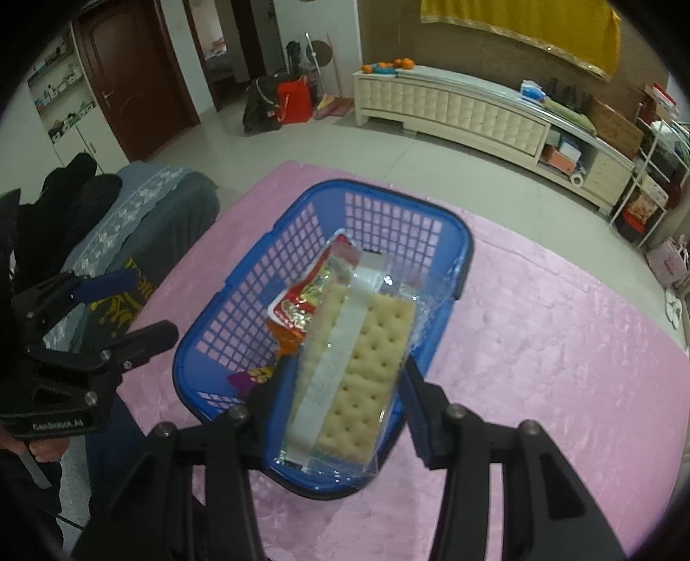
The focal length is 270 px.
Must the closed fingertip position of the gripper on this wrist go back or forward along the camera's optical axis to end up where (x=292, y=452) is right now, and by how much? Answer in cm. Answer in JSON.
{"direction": "back", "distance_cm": 2.4}

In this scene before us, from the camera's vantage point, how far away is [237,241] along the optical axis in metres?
0.41

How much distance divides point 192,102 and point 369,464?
3104 mm

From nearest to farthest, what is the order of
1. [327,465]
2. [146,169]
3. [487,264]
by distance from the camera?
[327,465]
[487,264]
[146,169]

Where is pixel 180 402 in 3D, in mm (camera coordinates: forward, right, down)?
(279, -221, 146)

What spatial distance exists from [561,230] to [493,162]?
0.54 meters

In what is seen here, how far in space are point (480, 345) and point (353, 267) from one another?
9.60 inches

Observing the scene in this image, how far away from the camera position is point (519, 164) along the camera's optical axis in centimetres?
111.9

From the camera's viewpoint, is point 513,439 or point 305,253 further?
point 305,253

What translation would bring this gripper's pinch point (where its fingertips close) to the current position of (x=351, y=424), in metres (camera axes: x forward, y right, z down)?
(-0.022, 0.001, 0.022)

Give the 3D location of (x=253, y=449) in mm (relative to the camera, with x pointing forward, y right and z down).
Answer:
(63, -27, 45)

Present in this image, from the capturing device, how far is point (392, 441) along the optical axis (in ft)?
0.47

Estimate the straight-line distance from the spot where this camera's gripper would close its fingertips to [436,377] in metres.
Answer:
0.19

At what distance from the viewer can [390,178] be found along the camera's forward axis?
1.15 m

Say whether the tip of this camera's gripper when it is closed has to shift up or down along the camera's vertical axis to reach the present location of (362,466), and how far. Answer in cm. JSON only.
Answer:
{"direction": "down", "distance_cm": 4.3}

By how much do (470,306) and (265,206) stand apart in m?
0.38

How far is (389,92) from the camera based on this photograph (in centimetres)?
117.7

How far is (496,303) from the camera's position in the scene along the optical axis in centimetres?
31.8

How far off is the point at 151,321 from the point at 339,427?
1.310 feet

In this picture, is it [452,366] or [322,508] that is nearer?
[322,508]

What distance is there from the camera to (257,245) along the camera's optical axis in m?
0.23

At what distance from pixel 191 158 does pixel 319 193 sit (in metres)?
1.98

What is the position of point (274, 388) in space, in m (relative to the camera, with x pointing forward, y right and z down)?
(0.089, -0.026, 0.035)

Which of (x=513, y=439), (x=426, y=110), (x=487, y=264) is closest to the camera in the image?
(x=513, y=439)

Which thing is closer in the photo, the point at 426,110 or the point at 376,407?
the point at 376,407

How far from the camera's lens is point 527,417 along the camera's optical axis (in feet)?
0.78

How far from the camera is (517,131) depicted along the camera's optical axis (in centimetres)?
97.8
